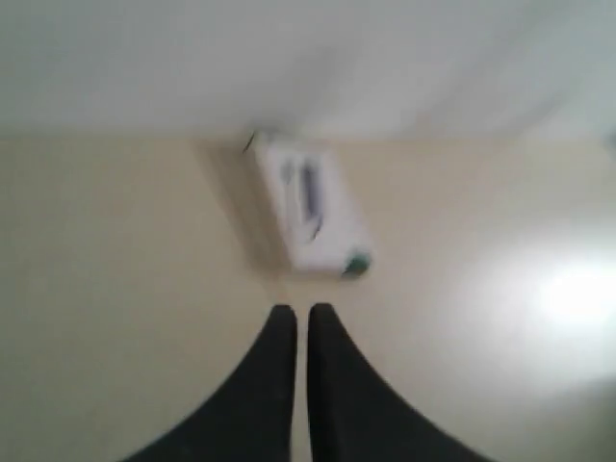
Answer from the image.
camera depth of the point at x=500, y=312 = 569 mm
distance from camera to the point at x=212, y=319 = 429 mm
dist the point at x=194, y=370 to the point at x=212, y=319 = 49 mm
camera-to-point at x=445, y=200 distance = 671 mm
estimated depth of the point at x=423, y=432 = 67 mm
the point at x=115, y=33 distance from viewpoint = 383 mm
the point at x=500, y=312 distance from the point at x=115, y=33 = 501 mm
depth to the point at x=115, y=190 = 462 mm
